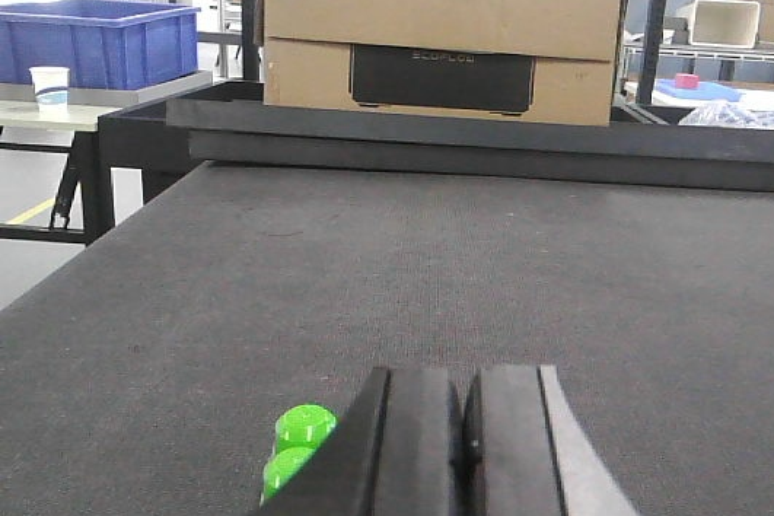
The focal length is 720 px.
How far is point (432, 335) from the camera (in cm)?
50.9
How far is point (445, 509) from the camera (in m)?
0.078
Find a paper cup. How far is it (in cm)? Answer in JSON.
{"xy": [47, 83], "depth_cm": 133.7}
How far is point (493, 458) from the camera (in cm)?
8.6
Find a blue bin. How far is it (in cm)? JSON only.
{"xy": [99, 44], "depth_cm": 139.7}
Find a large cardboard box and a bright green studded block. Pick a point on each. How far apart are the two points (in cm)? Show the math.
Large cardboard box: at (438, 31), depth: about 91.2 cm
Bright green studded block: at (296, 439), depth: about 31.8 cm
Offset in the image plane: about 33.0 cm
Depth offset = 91.2 - 31.8 = 59.4 cm
Straight-line distance = sqrt(offset in the image plane^2 + depth offset^2) = sqrt(33.0^2 + 59.4^2) = 68.0 cm
